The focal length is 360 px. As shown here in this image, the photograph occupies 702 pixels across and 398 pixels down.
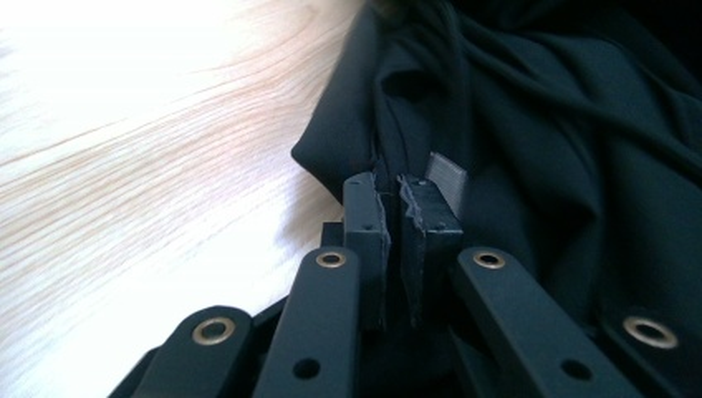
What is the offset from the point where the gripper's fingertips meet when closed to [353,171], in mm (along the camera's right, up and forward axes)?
(-9, 11, 10)

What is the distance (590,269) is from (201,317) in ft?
0.369

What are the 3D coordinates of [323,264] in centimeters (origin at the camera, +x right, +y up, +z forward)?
(-0.6, -1.3, 7.3)

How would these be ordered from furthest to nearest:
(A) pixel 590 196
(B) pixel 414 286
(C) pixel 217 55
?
(C) pixel 217 55 → (A) pixel 590 196 → (B) pixel 414 286

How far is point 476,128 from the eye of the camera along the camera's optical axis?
0.478ft

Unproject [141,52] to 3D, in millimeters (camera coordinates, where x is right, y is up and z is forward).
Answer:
(-94, 66, 160)

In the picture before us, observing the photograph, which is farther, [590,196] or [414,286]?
[590,196]

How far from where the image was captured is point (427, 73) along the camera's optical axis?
0.152 meters

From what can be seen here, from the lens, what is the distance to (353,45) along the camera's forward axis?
0.525 ft

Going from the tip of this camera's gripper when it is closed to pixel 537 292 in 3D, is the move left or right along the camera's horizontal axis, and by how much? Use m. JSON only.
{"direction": "right", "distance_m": 0.024}

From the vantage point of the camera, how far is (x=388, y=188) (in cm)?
11.7

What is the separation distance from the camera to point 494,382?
60mm

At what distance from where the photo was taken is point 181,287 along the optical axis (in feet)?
0.398

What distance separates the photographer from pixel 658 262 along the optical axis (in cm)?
10.8

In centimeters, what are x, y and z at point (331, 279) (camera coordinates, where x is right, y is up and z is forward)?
(-0.4, -1.5, 6.8)

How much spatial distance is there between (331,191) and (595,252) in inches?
3.51

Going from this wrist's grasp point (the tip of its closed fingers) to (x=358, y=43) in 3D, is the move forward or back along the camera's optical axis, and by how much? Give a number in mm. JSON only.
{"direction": "forward", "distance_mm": 49}

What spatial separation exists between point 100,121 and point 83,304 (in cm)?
7.1

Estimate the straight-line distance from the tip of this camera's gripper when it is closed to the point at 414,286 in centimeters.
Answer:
3.2

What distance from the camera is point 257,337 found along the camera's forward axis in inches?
2.55

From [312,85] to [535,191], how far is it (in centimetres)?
10.9

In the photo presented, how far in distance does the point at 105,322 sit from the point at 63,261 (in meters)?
0.025

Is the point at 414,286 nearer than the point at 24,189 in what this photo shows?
Yes

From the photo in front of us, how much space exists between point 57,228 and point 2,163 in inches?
1.29

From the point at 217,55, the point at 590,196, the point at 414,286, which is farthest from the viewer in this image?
the point at 217,55

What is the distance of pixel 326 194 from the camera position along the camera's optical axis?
149mm

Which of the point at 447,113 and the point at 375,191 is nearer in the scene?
the point at 375,191
